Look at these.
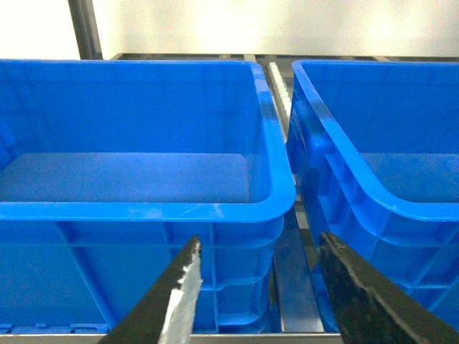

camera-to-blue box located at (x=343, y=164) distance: 0.23 meters
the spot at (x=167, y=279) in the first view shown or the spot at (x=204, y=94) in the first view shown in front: the spot at (x=167, y=279) in the first view shown
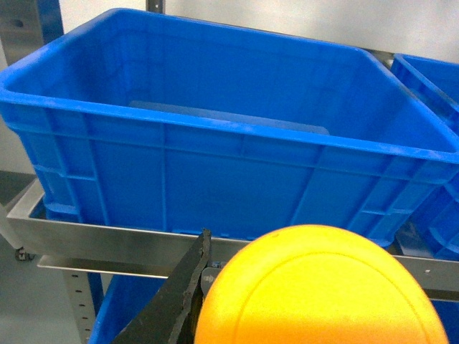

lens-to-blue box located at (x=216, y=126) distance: 0.23 meters
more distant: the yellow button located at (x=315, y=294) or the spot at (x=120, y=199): the spot at (x=120, y=199)
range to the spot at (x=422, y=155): 0.25 meters
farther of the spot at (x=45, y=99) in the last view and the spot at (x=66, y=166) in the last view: the spot at (x=66, y=166) in the last view
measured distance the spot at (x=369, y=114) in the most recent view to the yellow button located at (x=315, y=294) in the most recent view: 0.44 meters
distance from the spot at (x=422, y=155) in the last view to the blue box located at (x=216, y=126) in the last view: 0.18 meters
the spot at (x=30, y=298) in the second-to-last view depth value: 0.22 meters
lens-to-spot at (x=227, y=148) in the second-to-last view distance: 0.49 meters
